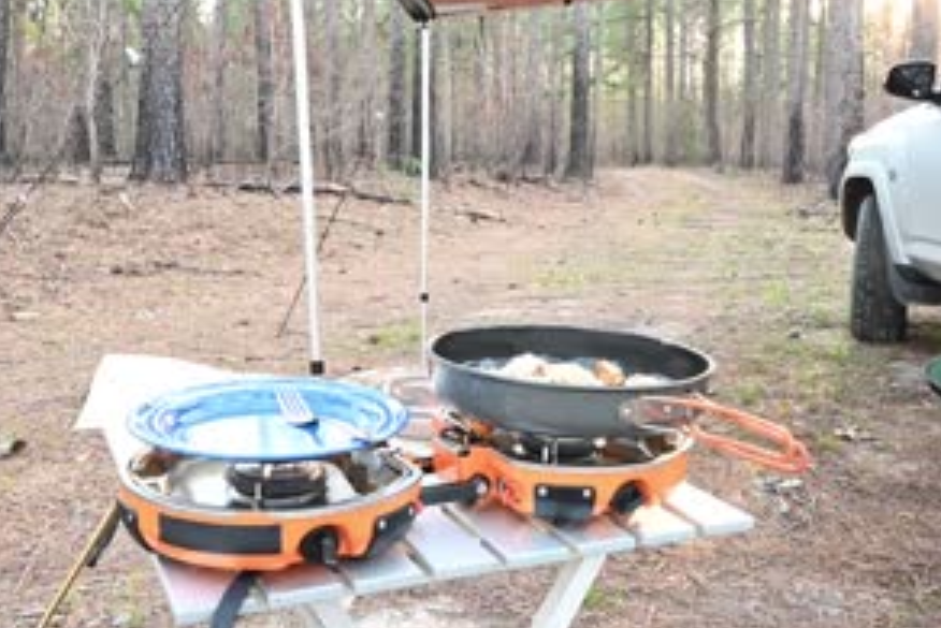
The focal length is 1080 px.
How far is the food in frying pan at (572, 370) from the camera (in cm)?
171.5
